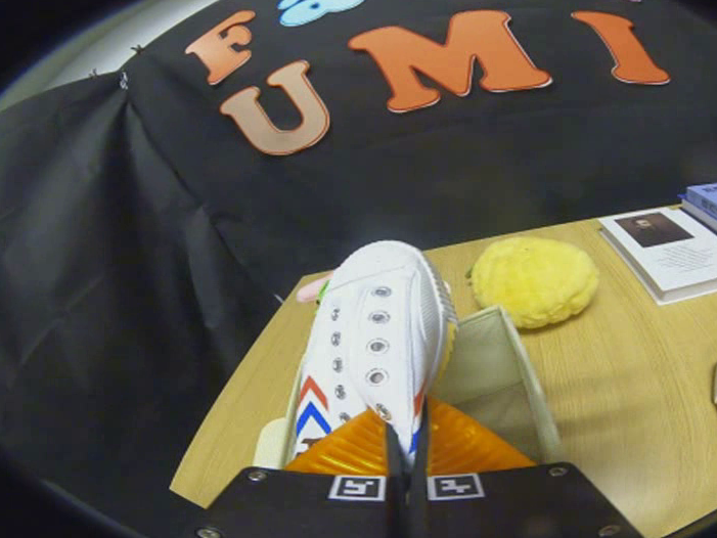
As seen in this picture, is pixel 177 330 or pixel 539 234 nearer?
pixel 539 234

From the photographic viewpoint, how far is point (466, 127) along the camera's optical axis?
0.598 metres

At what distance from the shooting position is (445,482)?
6.4cm

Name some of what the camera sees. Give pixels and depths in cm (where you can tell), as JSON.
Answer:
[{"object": "white canvas shoe", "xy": [373, 340], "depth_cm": 14.0}, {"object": "open beige storage box", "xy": [506, 369]}, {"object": "wooden table", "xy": [645, 436], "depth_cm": 17.8}, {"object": "white book", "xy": [680, 255], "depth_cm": 31.2}]

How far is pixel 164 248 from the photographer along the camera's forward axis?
0.863m

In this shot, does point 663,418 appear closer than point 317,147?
Yes

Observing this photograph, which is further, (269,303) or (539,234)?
(269,303)

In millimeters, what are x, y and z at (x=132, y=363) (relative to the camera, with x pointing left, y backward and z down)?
(617, -714, 271)

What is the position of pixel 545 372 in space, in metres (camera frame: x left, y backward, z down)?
(-0.203, -0.311, 0.131)

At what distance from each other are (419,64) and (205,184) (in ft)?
2.162

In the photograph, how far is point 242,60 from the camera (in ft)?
2.007

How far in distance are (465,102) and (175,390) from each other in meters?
1.095

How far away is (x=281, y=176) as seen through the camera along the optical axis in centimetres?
78.9

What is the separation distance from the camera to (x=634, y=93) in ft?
1.352

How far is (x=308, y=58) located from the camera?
0.583 metres

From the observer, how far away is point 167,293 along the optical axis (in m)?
0.861

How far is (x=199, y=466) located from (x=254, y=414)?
14.0 cm

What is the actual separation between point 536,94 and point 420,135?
26.2 cm
